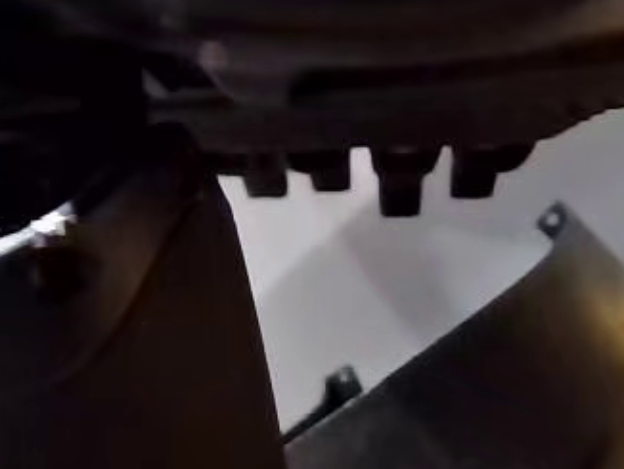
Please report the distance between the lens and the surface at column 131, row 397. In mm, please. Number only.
59
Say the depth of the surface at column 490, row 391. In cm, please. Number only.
9.9
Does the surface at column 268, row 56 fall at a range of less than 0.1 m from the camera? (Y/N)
Y
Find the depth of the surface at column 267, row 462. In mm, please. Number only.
78
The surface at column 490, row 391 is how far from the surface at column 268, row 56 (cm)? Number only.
6.9
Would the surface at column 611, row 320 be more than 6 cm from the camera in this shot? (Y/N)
Y
